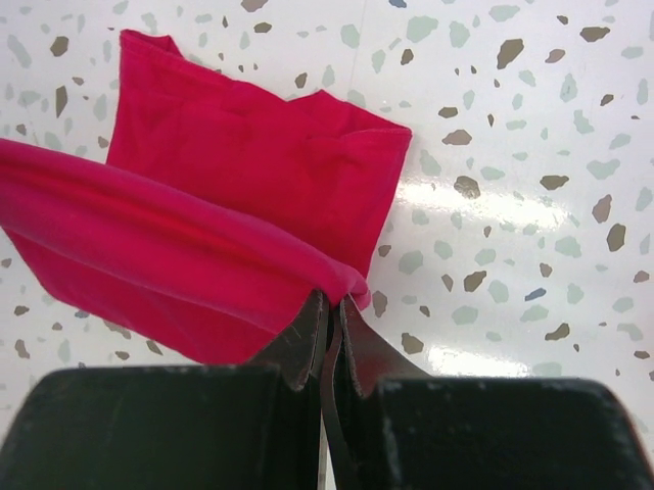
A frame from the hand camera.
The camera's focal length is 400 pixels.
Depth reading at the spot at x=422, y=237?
12.2 inches
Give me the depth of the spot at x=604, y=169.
11.4 inches
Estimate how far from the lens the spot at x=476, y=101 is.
11.7 inches
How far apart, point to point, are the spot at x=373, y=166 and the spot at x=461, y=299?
4.8 inches
